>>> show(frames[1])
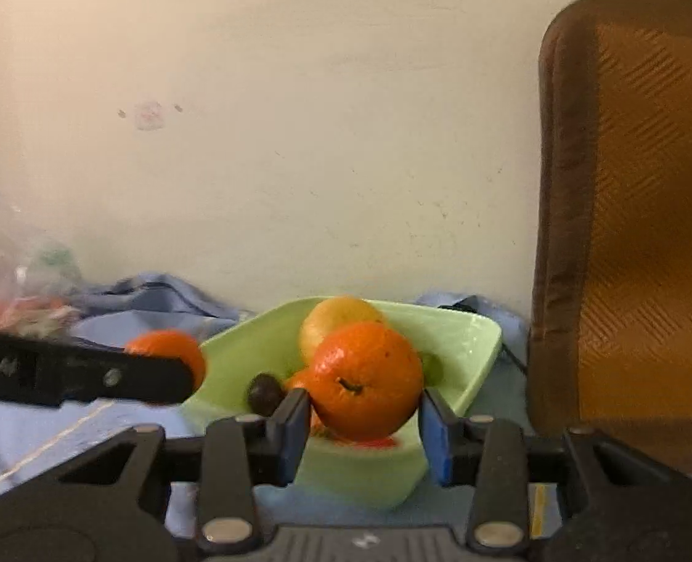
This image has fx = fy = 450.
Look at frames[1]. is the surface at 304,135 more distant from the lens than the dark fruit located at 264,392 yes
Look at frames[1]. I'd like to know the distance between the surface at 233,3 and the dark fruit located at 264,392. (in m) Around 0.315 m.
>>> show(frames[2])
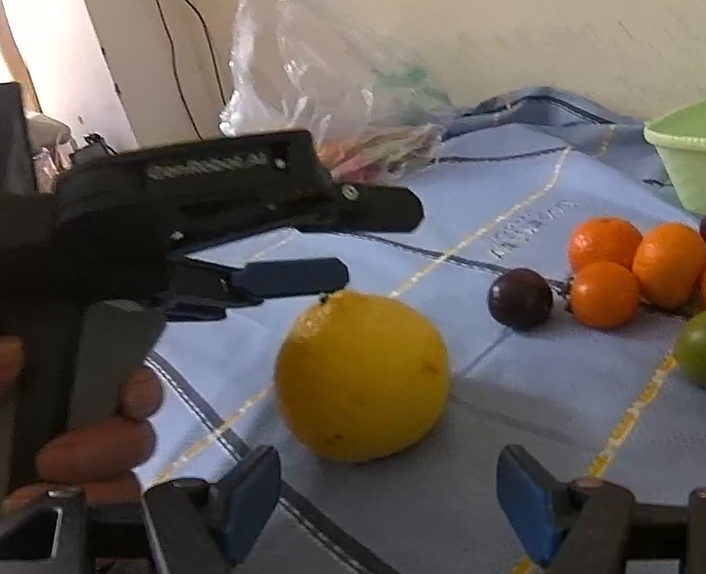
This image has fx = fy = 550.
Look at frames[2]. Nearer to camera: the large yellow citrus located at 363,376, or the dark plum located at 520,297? The large yellow citrus is closer to the camera.
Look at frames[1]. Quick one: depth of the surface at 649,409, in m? That's 0.239 m.
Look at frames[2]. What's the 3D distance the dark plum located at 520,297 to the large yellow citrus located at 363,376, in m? Looks like 0.093 m.
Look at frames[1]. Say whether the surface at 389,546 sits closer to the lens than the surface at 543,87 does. yes
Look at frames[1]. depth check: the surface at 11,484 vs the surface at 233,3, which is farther The surface at 233,3 is farther.
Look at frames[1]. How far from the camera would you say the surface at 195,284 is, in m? It's 0.458 m away.
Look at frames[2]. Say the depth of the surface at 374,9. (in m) It's 0.579 m away.
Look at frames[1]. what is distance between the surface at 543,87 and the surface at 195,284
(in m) Straight line: 0.367 m.
